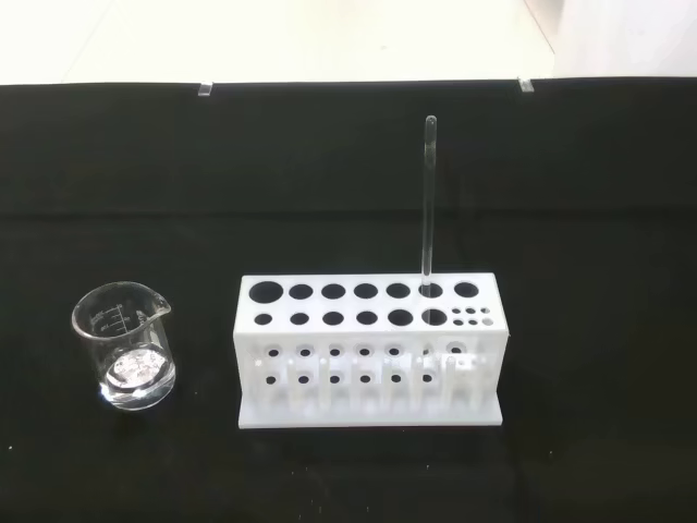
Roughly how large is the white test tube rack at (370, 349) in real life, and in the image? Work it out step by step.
True span ≈ 22.9 cm
Opposite edges: (234, 352), (506, 349)
Span in the image = √((506 - 234)² + (352 - 349)²) = 272 px
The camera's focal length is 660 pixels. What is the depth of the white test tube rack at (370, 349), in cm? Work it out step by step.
Depth = focal length · true span / span in the image = 660 · 22.9 / 272 = 55.6 cm
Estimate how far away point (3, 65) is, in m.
2.46
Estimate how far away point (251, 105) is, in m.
1.01
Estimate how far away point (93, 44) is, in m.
2.65
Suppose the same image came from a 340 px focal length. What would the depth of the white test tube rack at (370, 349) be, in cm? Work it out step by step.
Depth = focal length · true span / span in the image = 340 · 22.9 / 272 = 28.6 cm
